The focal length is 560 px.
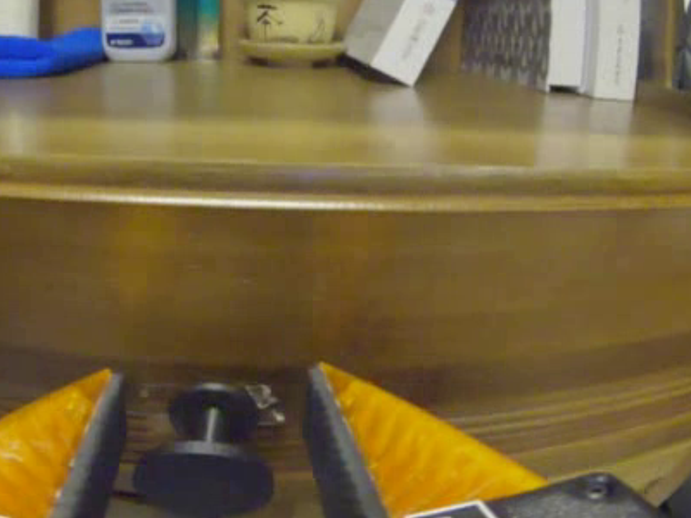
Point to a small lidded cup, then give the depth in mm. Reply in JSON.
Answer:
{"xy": [291, 14], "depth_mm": 353}

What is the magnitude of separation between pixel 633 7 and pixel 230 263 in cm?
32.3

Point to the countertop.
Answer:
(235, 130)

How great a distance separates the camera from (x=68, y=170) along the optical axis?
12.3 centimetres

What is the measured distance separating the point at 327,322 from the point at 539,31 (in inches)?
11.18

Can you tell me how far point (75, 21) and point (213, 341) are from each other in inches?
15.99

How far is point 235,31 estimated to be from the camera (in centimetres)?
41.6

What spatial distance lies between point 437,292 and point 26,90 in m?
0.23

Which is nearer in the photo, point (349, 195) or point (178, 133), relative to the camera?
point (349, 195)

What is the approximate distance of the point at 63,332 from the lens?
0.453 ft

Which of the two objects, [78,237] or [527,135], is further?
[527,135]

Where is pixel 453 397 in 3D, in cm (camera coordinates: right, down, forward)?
(3.6, 5.2, 17.1)

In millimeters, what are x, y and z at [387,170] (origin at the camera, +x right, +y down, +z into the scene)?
(11, -25, 138)

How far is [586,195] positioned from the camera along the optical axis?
0.483ft

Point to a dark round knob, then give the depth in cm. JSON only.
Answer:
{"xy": [204, 456], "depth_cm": 12.2}

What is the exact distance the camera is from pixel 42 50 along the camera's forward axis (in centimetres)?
28.4

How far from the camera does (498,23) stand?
0.37 metres

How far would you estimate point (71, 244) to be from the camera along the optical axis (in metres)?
0.12

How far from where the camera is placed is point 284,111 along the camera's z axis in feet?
0.67

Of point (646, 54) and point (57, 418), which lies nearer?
point (57, 418)
